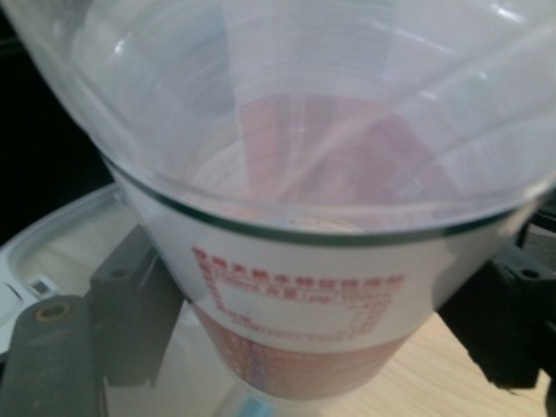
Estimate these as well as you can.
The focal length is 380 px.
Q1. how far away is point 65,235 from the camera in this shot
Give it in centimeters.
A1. I'd say 31 cm.

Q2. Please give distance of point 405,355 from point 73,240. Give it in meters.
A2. They're about 0.36 m apart.

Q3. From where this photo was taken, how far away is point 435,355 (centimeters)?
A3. I'd say 41 cm.

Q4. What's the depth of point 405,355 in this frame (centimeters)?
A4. Maybe 42 cm.

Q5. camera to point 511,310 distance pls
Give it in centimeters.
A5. Close to 7 cm.

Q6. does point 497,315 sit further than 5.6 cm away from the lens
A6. yep

